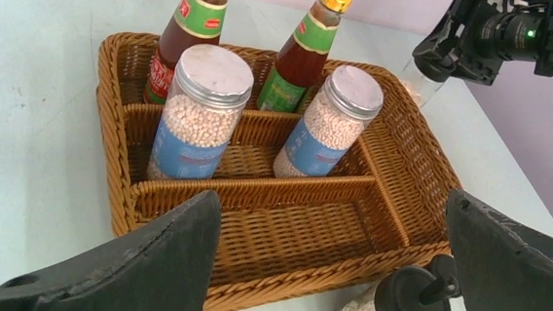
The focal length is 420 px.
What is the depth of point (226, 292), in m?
0.32
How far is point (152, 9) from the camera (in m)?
0.56
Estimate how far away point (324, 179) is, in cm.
43.9
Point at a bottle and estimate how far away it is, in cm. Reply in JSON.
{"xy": [296, 71], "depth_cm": 44.9}
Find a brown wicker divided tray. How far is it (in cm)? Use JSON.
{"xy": [324, 232], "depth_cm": 46.5}
